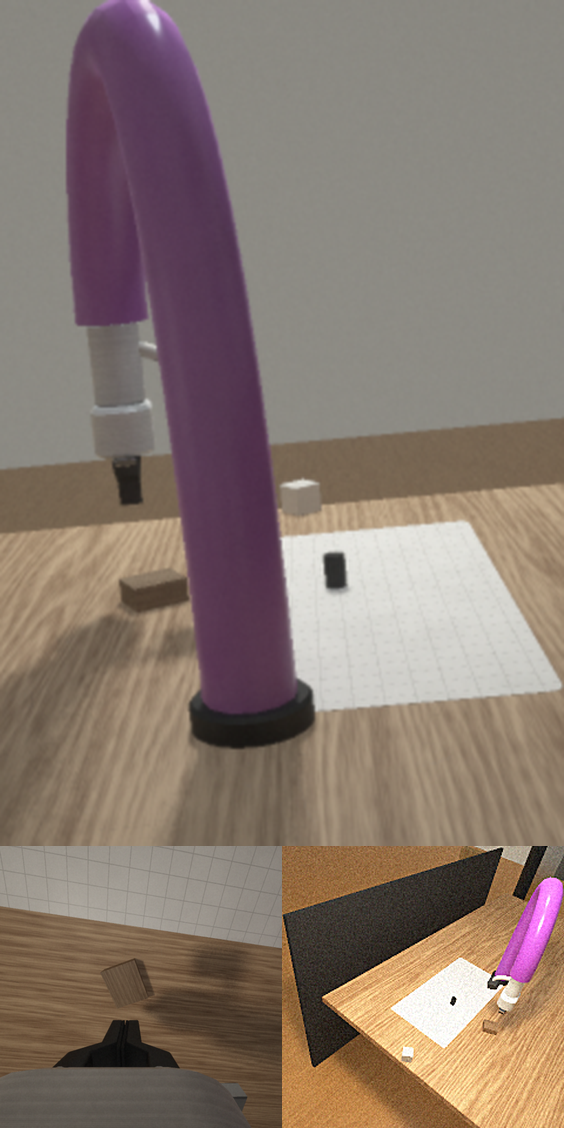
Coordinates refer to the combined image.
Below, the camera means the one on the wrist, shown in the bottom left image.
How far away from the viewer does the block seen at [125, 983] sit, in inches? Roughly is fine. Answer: Looks like 7 inches.
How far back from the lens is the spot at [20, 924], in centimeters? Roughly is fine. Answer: Roughly 16 centimeters from the viewpoint.
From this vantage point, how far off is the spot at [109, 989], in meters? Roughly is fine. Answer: Depth: 0.17 meters.
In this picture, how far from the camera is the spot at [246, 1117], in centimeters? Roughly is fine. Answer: Its depth is about 31 centimeters.
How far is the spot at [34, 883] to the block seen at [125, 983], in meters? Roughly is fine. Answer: My estimate is 0.15 meters.
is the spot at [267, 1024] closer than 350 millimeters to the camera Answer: Yes
